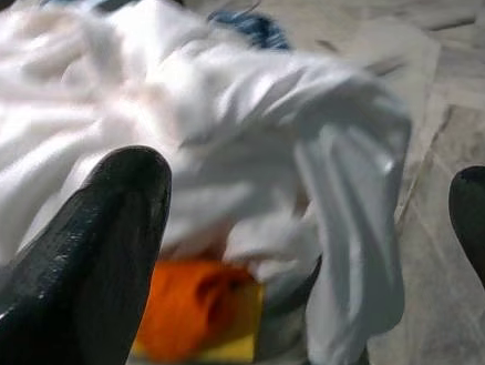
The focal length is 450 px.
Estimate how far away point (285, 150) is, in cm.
25.6
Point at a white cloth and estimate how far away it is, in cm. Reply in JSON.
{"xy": [260, 131], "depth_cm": 23.9}
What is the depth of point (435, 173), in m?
1.129
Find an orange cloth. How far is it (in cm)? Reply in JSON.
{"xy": [192, 302], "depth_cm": 23.7}
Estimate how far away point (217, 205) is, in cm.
24.7
